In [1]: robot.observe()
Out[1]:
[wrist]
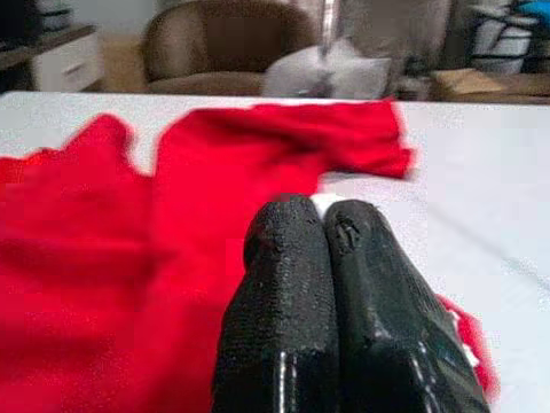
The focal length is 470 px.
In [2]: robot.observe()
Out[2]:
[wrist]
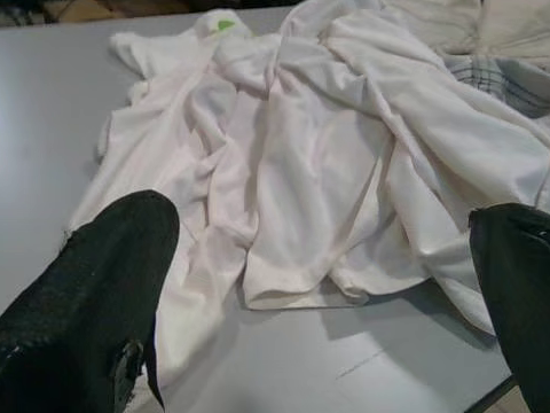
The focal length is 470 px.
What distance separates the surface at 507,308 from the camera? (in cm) 8.5
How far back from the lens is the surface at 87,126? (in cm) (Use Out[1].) 34.3
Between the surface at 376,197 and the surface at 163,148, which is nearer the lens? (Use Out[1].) surface at 163,148
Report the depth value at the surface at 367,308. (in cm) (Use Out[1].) 6.5
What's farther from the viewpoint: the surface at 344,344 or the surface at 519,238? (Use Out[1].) surface at 519,238
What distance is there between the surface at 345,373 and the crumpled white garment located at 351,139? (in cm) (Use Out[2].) 14.4
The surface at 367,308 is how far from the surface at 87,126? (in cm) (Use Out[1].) 32.3
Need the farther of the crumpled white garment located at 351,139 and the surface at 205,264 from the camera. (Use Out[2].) crumpled white garment located at 351,139
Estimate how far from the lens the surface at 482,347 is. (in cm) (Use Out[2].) 23.6
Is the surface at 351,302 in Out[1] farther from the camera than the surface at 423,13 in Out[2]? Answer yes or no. No.
